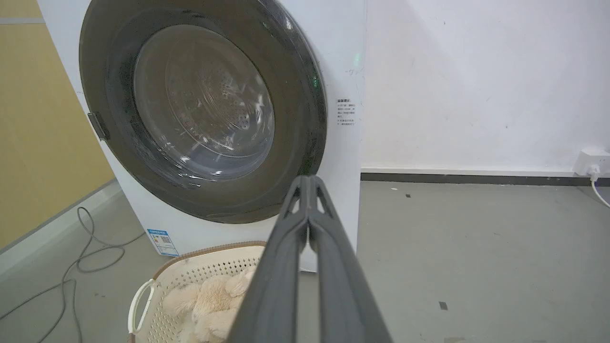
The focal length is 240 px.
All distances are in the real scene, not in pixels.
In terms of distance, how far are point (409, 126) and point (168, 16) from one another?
2.708ft

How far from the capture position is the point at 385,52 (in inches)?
31.11

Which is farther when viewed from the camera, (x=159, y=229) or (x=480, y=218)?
(x=480, y=218)

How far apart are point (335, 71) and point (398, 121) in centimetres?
61.1

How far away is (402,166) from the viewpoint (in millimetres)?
988

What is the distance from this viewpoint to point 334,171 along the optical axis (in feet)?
1.53

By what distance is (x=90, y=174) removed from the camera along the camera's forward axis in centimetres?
102.2

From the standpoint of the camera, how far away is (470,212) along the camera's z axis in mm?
831

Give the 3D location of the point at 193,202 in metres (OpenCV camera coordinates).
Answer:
(-0.253, 0.075, 0.540)

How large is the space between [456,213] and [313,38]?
802 mm

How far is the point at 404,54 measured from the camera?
2.563 feet

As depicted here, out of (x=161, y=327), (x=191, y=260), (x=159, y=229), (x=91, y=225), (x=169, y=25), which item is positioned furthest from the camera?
(x=91, y=225)

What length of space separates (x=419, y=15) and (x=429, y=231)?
2.273ft

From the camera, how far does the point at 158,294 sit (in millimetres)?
508

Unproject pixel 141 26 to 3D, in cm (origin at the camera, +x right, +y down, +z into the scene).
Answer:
(-27.1, -24.2, 38.2)

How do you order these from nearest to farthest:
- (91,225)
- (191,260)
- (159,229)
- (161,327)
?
(161,327)
(191,260)
(159,229)
(91,225)

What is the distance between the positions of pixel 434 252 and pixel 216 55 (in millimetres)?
772

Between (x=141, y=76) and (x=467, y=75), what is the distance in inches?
37.19

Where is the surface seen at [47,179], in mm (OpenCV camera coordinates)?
(-986, 37, 860)

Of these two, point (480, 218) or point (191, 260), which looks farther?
point (480, 218)

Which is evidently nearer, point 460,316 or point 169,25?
point 169,25

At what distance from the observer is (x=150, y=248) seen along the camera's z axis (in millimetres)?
814

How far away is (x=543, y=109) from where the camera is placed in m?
0.78
